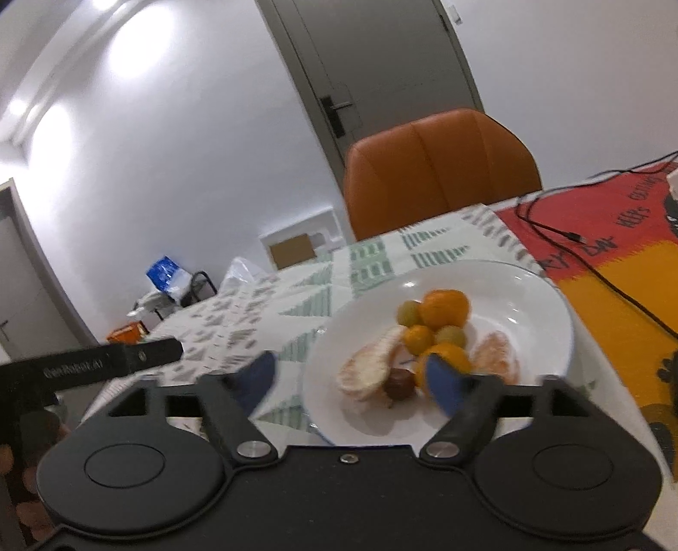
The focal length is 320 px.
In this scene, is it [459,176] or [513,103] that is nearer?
[459,176]

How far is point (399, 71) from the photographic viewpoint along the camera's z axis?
1391mm

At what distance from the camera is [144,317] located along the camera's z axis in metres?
1.991

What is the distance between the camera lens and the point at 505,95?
44.04 inches

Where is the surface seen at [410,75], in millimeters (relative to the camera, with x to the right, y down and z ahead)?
(360, -1033, 1397)

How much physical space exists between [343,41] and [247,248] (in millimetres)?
1318

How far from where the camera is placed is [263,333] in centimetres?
39.4

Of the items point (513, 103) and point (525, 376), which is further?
point (513, 103)

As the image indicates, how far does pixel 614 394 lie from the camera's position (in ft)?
0.430

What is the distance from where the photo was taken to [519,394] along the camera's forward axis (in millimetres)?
74

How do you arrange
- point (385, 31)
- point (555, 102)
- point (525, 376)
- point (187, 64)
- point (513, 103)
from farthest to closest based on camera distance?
point (187, 64) → point (385, 31) → point (513, 103) → point (555, 102) → point (525, 376)

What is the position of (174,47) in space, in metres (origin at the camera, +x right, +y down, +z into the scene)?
(-0.976, -1.339, 1.339)

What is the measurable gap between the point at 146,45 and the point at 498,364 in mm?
2271

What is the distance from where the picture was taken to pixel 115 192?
1753mm

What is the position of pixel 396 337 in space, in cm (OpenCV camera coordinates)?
(4.8, 5.1, 25.8)

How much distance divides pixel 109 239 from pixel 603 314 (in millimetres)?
2578

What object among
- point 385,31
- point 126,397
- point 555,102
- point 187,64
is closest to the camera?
point 126,397

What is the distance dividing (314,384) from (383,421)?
5.9 cm

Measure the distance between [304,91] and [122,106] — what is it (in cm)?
121.2

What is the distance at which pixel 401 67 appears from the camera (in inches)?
54.33

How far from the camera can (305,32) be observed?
52.00 inches

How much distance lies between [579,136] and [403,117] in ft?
3.133

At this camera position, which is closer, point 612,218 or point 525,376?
point 525,376
